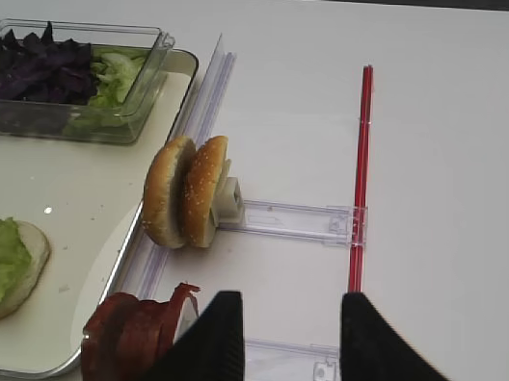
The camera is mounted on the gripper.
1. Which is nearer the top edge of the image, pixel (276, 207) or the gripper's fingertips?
pixel (276, 207)
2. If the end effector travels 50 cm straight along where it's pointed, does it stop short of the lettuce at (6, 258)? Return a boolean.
false
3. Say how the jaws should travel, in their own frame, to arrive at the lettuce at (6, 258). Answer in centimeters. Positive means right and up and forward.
[-21.7, -10.2, 22.2]
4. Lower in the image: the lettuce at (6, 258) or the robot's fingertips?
the robot's fingertips
